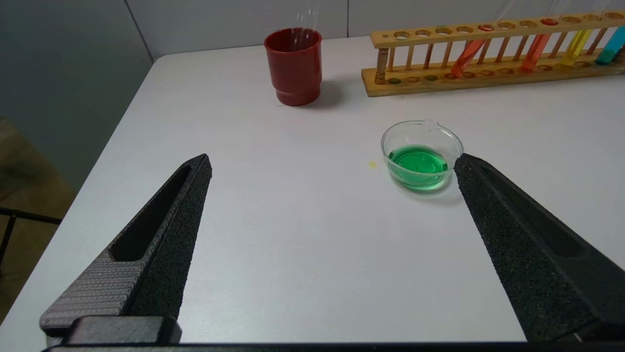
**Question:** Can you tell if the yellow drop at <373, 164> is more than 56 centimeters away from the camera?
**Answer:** no

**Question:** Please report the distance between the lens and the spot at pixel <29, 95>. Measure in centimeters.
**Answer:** 71.8 centimeters

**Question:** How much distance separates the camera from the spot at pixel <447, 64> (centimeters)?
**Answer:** 50.2 centimeters

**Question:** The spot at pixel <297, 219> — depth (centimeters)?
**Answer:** 34.1 centimeters

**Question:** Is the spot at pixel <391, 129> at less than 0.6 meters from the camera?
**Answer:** yes

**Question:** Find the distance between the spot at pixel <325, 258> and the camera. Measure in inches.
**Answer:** 12.1 inches

